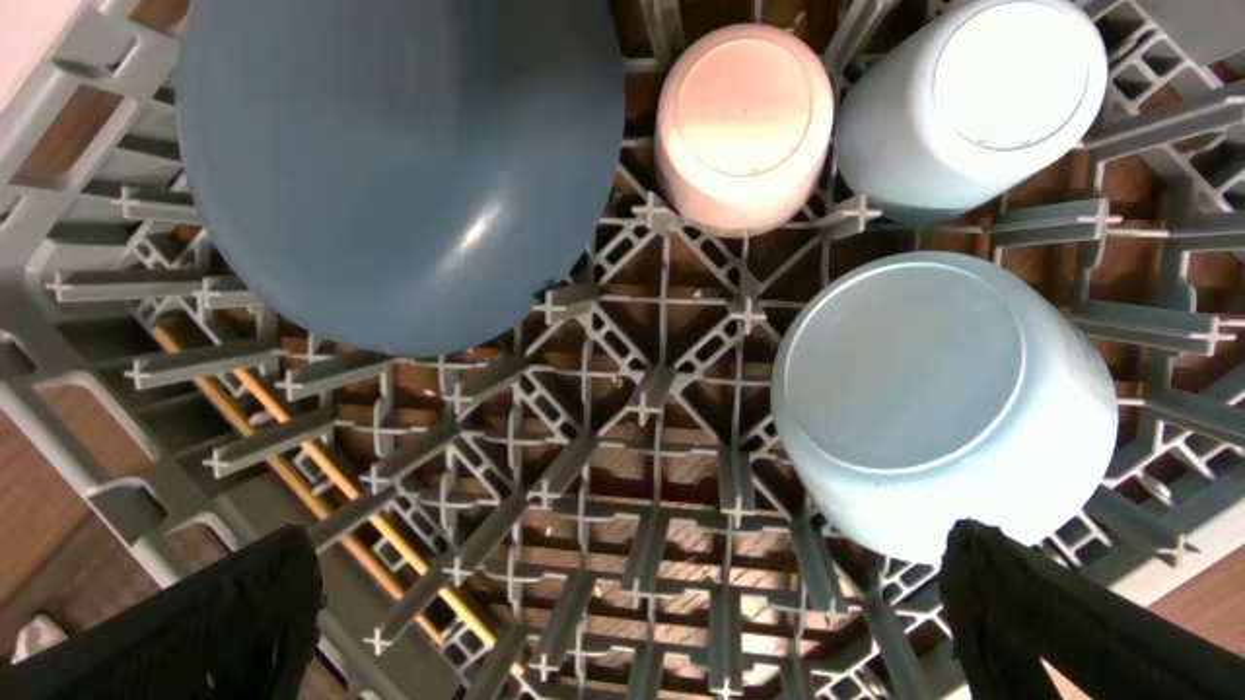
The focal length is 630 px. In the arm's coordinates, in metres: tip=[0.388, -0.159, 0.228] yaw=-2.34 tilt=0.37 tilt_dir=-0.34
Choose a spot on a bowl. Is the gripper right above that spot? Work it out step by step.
Bowl: at (403, 123)
Where the gripper would land: (691, 377)
Gap right in the picture ≈ -0.095 m
Gap up in the picture ≈ 0.101 m
Picture right, in the arm's axes = (cos(yaw), sin(yaw)) = (cos(-2.34), sin(-2.34)) = (-0.696, -0.718)
Picture up, in the arm's axes = (-sin(yaw), cos(yaw)) = (0.718, -0.696)
Move = gap right × picture right + gap up × picture up = -0.095 × (-0.696, -0.718) + 0.101 × (0.718, -0.696) = (0.139, -0.002) m
New position = tip + move = (0.388, -0.159) + (0.139, -0.002) = (0.527, -0.161) m
Distance to move = √(0.139² + (-0.002)²) = 0.139 m
Lined up (within 0.02 m)? 0.139 ≥ 0.02, so no
